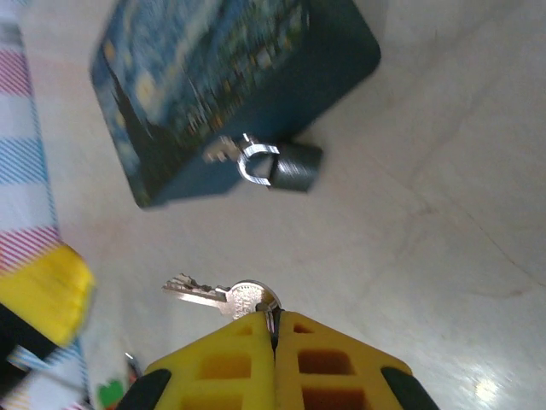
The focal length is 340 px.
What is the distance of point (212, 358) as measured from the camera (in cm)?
7.1

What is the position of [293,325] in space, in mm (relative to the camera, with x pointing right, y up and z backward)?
(6, -29, -82)

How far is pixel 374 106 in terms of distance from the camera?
190 mm

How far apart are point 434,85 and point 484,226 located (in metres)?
0.074

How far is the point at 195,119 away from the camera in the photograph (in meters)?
0.179

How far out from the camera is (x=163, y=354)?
1.299 feet

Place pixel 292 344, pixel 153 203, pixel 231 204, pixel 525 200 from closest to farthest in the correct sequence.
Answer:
1. pixel 292 344
2. pixel 525 200
3. pixel 153 203
4. pixel 231 204

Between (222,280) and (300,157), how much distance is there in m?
0.150

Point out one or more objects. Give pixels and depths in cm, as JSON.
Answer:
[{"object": "blue tin", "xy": [230, 77], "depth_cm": 15.8}, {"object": "padlock", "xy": [288, 165], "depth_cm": 20.5}, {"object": "worktop", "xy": [410, 238], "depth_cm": 18.6}, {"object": "key", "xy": [223, 295], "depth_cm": 10.5}]

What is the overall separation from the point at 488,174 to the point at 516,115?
0.028 metres

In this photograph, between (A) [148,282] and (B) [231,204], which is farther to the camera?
(A) [148,282]

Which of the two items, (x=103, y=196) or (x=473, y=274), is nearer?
(x=473, y=274)

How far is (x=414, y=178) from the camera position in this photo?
0.181 metres

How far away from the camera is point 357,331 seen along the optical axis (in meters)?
0.216

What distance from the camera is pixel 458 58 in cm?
16.0

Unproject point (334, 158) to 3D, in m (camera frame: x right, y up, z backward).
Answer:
(0.042, 0.030, -0.212)

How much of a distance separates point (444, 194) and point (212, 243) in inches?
7.81

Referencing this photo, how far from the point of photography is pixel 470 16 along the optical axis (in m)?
0.154
